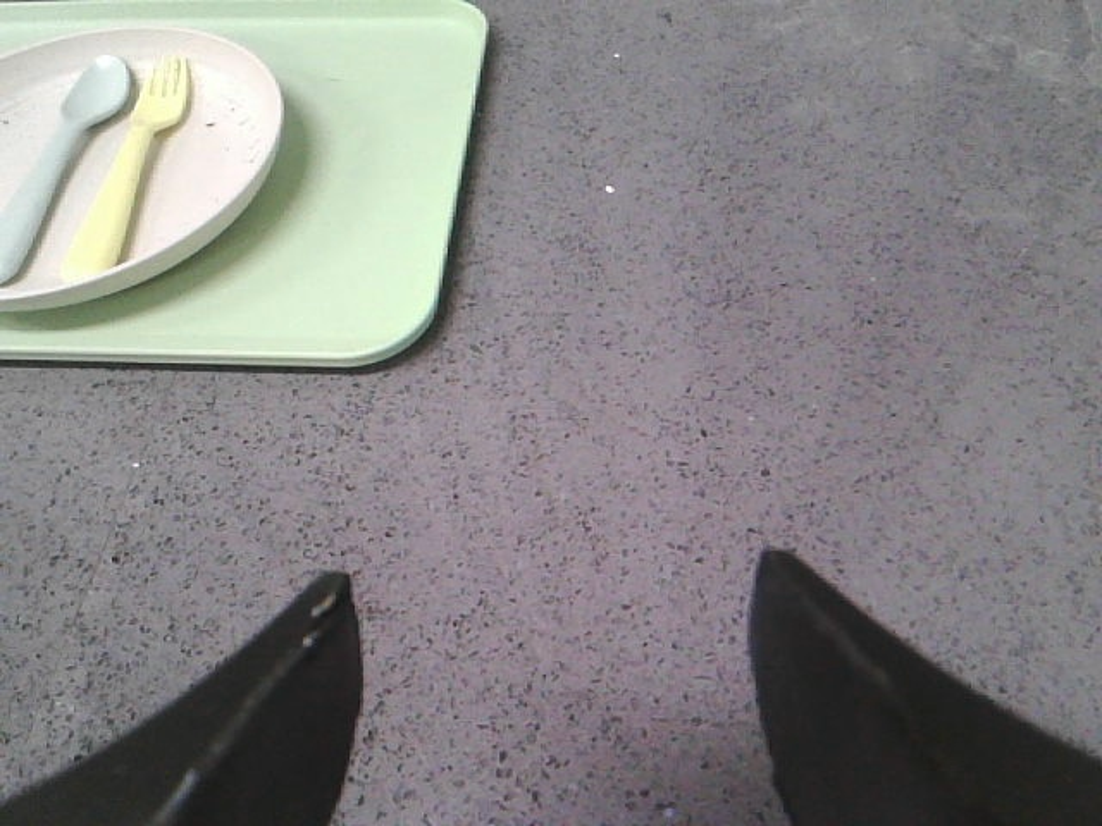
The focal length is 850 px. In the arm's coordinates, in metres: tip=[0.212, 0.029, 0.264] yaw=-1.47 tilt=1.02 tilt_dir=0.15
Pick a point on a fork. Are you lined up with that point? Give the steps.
Fork: at (166, 90)
Going straight down, the gripper lands: below the picture
Gap right in the picture ≈ -0.215 m
Gap up in the picture ≈ 0.359 m
Picture right, in the arm's axes = (cos(yaw), sin(yaw)) = (cos(-1.47), sin(-1.47)) = (0.101, -0.995)
Picture up, in the arm's axes = (-sin(yaw), cos(yaw)) = (0.995, 0.101)
Move = gap right * picture right + gap up * picture up = -0.215 * (0.101, -0.995) + 0.359 * (0.995, 0.101) = (0.335, 0.250) m
New position = tip + move = (0.212, 0.029) + (0.335, 0.250) = (0.547, 0.279) m
Distance to move = sqrt(0.335^2 + 0.250^2) = 0.418 m
Lined up (within 0.02 m)? 0.418 >= 0.02, so no
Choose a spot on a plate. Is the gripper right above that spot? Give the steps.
Plate: at (209, 164)
Going straight down, the gripper lands: below the picture
Gap right in the picture ≈ -0.183 m
Gap up in the picture ≈ 0.304 m
Picture right, in the arm's axes = (cos(yaw), sin(yaw)) = (cos(-1.47), sin(-1.47)) = (0.101, -0.995)
Picture up, in the arm's axes = (-sin(yaw), cos(yaw)) = (0.995, 0.101)
Move = gap right * picture right + gap up * picture up = -0.183 * (0.101, -0.995) + 0.304 * (0.995, 0.101) = (0.284, 0.213) m
New position = tip + move = (0.212, 0.029) + (0.284, 0.213) = (0.496, 0.242) m
Distance to move = sqrt(0.284^2 + 0.213^2) = 0.355 m
Lined up (within 0.02 m)? 0.355 >= 0.02, so no
